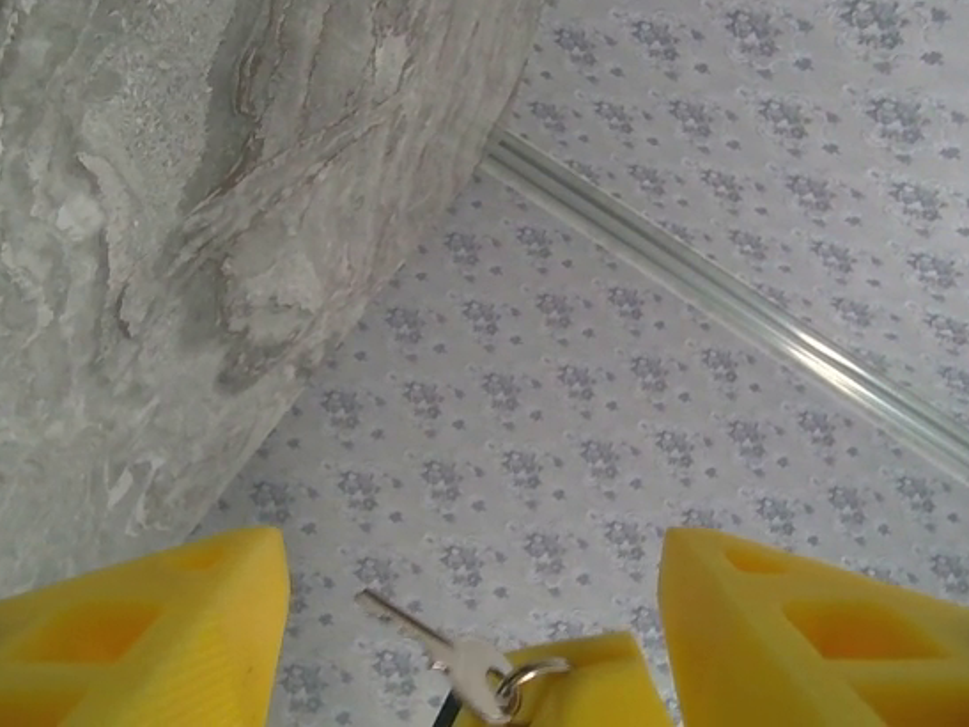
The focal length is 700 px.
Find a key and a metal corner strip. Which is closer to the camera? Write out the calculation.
Key: pixel (472, 664), depth ≈ 13.0 cm
Metal corner strip: pixel (542, 178), depth ≈ 84.1 cm
Depths: 13.0 < 84.1
Answer: key
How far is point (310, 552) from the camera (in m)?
0.689
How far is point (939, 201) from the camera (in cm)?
57.1
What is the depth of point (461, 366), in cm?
77.4
